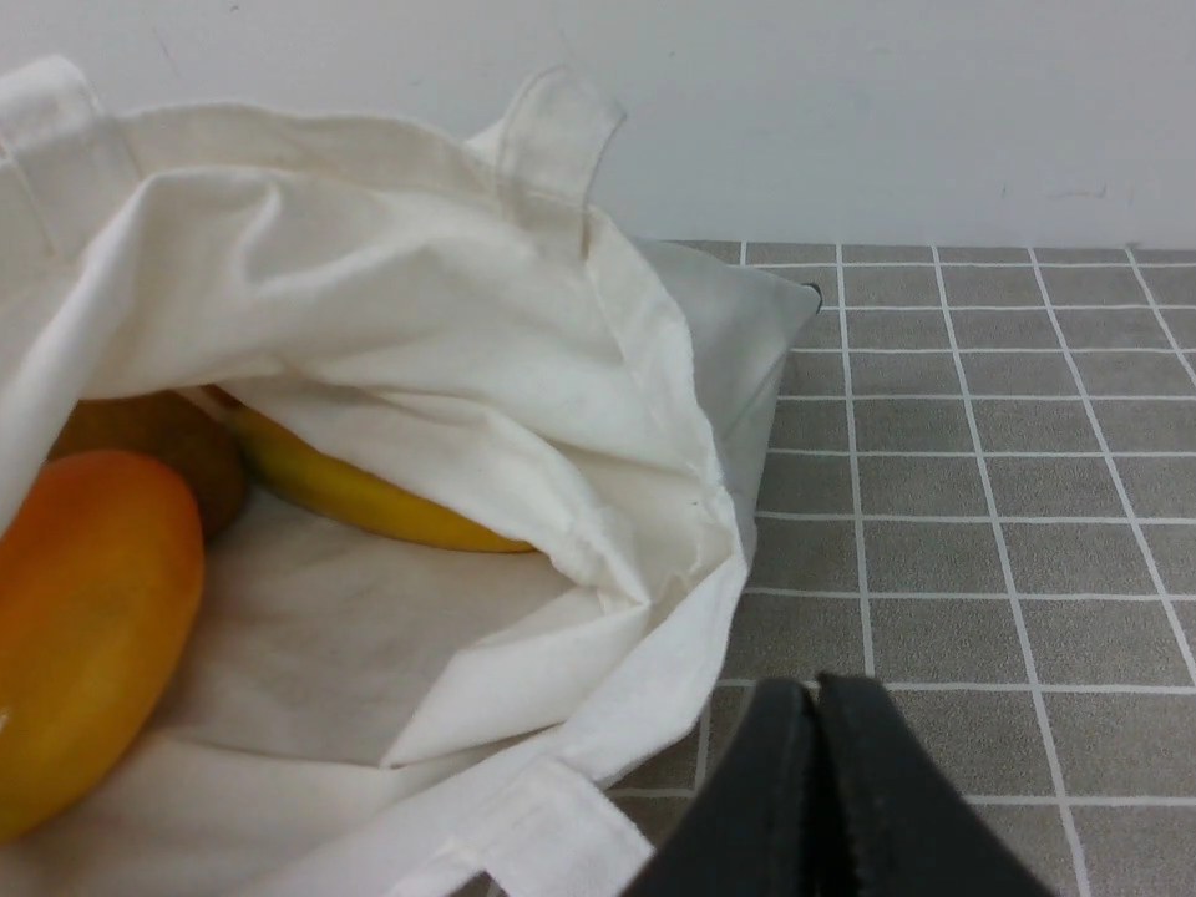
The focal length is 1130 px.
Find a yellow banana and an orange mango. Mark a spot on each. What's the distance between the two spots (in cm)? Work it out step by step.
Yellow banana: at (359, 500), depth ≈ 39.3 cm
Orange mango: at (71, 622), depth ≈ 30.6 cm
Gap in the image plane ≈ 5.6 cm
Depth gap = 39.3 - 30.6 = 8.7 cm
Total distance = √(gap in the image plane² + depth gap²) = √(5.6² + 8.7²) = 10.3 cm
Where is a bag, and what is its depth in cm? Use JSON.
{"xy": [459, 323], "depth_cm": 34.8}
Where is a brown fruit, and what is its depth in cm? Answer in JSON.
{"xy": [160, 435], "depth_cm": 38.9}
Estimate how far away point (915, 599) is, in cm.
39.4
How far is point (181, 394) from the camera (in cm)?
41.0
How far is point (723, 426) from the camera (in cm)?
37.6
